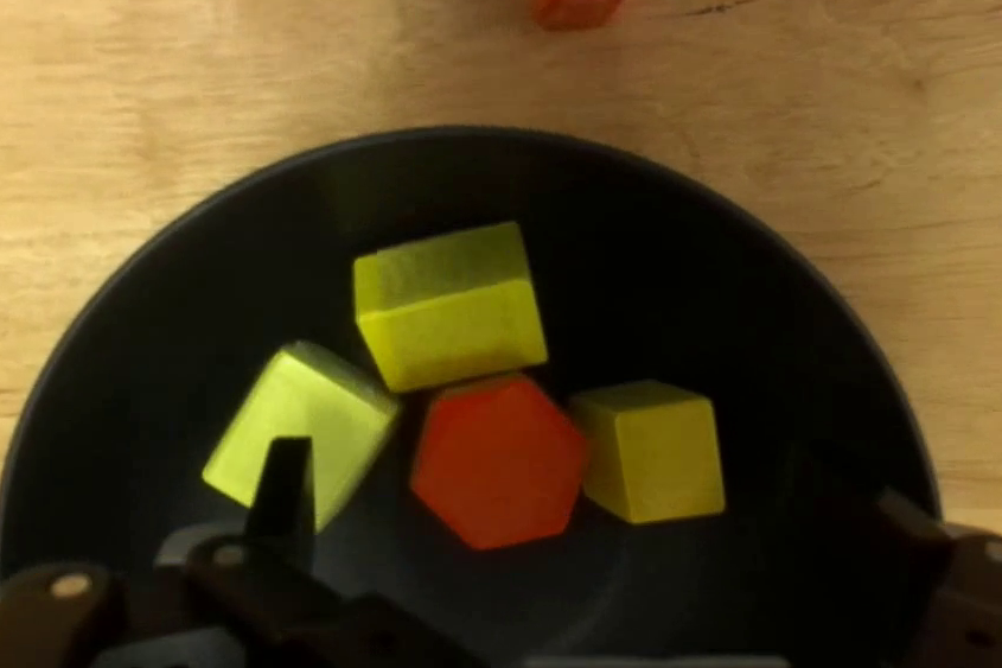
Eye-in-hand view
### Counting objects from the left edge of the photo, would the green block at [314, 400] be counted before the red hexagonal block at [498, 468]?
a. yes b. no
a

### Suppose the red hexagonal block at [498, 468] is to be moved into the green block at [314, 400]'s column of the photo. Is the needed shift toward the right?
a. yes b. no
b

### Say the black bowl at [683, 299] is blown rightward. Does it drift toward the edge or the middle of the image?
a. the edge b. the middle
a

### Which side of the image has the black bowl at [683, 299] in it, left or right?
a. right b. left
a

